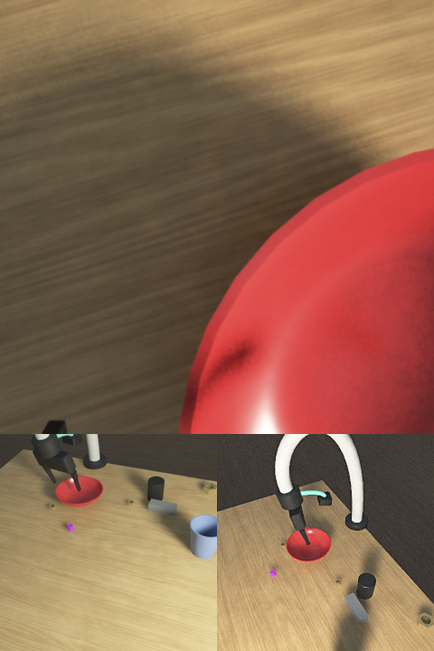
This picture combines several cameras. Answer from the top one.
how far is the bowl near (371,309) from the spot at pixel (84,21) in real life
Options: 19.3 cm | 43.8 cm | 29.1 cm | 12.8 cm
12.8 cm

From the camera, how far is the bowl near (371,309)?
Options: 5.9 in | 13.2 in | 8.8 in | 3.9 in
5.9 in

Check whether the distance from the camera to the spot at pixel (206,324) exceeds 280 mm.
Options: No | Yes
No

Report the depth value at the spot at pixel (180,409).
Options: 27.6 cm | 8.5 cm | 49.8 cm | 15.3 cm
15.3 cm

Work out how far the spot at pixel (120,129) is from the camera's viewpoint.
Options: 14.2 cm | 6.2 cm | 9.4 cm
14.2 cm

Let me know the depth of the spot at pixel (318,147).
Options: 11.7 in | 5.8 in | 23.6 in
5.8 in

